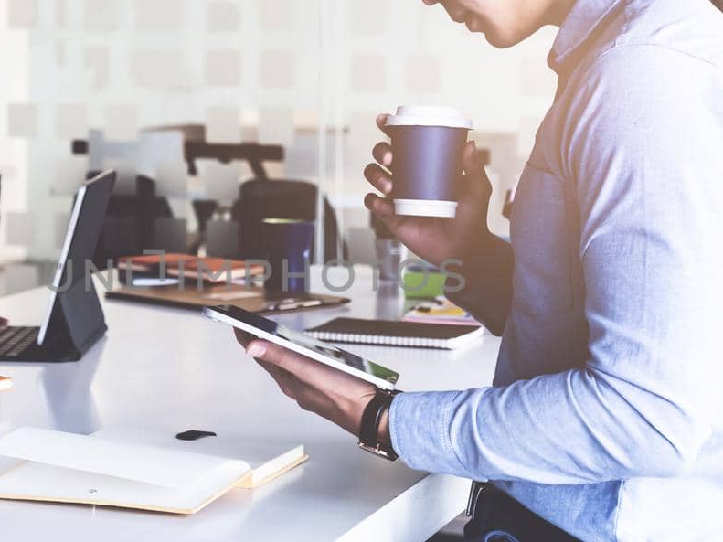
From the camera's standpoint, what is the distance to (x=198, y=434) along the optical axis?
1446 millimetres

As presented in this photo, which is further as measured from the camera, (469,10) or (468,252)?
(468,252)

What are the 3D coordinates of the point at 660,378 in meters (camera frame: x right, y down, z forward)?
(0.25, 0.09, 1.05)

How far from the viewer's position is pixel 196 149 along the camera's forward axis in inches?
201

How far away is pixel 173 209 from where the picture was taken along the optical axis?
520 centimetres

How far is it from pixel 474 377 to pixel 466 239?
46 cm

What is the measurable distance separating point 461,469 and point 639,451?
17 cm

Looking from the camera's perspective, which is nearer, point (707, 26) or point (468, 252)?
point (707, 26)

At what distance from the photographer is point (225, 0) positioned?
16.4 feet

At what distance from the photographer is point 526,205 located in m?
1.21

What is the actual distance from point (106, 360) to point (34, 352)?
4.8 inches

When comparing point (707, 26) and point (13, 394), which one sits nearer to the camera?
point (707, 26)

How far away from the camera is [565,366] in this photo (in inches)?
48.9

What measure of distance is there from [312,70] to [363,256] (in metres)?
0.78

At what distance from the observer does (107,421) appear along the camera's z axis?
153 cm

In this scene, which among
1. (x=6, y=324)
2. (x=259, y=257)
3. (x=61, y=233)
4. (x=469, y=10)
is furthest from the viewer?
(x=61, y=233)

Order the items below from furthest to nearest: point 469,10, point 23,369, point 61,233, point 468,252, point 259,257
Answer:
point 61,233 → point 259,257 → point 23,369 → point 468,252 → point 469,10

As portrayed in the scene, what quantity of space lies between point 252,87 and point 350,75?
416mm

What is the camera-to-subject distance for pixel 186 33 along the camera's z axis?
5.05m

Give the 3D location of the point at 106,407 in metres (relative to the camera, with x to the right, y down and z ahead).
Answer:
(-0.34, 0.18, 1.62)

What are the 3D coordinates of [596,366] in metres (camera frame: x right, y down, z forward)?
(0.20, 0.08, 1.08)

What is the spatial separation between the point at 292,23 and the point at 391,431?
390 centimetres

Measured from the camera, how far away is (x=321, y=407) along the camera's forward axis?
126cm
